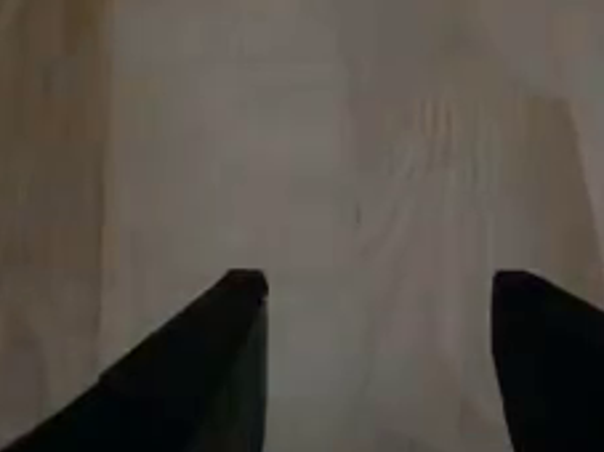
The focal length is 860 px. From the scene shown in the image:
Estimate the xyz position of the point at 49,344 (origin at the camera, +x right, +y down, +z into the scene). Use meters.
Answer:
(-0.040, 0.019, 0.137)

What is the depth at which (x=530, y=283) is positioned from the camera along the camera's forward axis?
102mm

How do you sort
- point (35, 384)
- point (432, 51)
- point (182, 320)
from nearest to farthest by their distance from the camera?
point (182, 320) < point (35, 384) < point (432, 51)

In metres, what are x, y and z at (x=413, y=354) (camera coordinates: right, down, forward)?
(0.018, 0.021, 0.144)

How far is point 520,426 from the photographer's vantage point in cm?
9.8

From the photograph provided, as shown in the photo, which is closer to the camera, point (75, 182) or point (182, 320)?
point (182, 320)

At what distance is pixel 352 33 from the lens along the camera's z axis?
0.16 meters

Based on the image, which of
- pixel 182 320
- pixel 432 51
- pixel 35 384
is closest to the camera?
pixel 182 320

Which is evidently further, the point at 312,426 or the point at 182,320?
the point at 312,426

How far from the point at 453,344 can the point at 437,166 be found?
0.03 m

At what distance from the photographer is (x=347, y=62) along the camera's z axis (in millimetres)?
162

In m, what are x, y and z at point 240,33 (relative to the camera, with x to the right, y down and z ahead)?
(-0.012, -0.037, 0.161)

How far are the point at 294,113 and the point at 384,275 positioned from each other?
0.03 meters

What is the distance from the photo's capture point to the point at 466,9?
0.556 ft

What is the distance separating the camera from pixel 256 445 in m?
0.10

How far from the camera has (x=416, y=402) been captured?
0.463 feet

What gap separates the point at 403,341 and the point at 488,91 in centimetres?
5.2

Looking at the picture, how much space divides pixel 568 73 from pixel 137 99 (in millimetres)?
83

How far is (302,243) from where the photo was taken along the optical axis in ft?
0.49

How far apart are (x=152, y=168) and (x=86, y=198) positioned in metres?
0.01

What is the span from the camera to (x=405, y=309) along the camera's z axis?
146mm

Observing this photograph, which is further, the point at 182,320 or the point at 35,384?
the point at 35,384

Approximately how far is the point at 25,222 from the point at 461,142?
79mm
